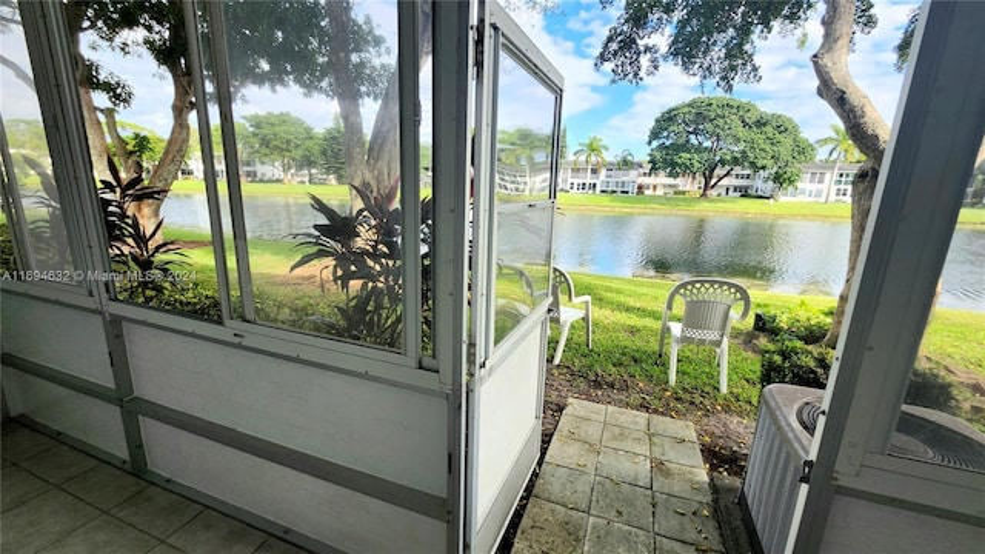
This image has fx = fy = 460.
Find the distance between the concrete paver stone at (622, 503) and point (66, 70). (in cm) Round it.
I'd say 303 cm.
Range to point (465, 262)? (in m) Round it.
Point (465, 262) sits about 1.42 m away.
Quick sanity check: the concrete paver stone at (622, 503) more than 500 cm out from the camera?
No
